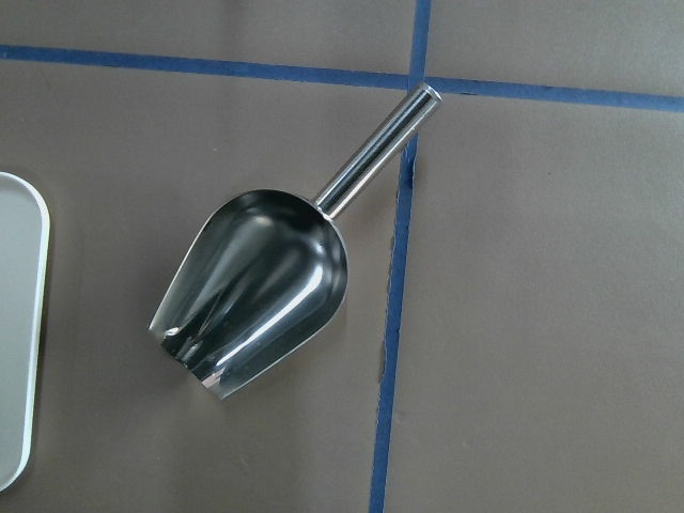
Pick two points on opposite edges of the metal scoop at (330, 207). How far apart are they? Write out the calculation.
Physical size ≈ 23.6 cm
Edges: (177, 361), (439, 99)
Apparent size = √((439 − 177)² + (361 − 99)²) = 371 px
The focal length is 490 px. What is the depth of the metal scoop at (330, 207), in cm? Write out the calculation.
Distance = focal length × physical size / apparent size = 490 × 23.6 / 371 = 31.2 cm
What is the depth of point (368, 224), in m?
0.338
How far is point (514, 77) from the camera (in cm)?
33.4
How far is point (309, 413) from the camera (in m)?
0.341
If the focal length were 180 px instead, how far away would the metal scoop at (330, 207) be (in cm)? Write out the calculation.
Distance = focal length × physical size / apparent size = 180 × 23.6 / 371 = 11.5 cm
